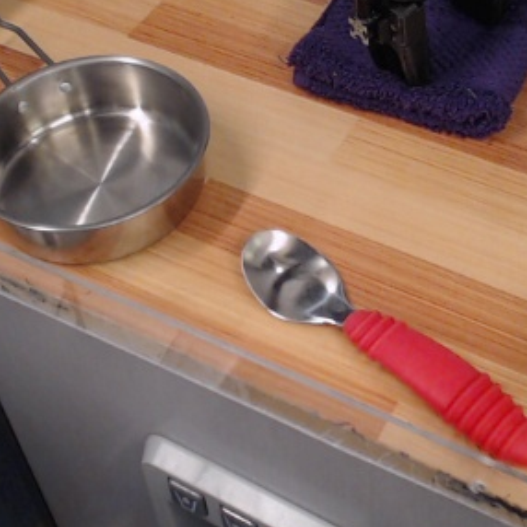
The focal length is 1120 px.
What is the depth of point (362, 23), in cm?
45.0
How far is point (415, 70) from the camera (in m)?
0.476
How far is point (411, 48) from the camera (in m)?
0.463
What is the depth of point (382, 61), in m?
0.492
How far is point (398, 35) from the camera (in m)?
0.454
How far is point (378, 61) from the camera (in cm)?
49.3
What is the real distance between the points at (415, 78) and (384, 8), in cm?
4.3
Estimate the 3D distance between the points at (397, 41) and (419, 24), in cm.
1.1
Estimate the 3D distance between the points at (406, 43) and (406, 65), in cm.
1.5
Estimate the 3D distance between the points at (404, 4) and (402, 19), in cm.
0.6
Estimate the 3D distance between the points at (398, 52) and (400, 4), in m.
0.022
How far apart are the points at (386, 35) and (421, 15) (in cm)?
1.7
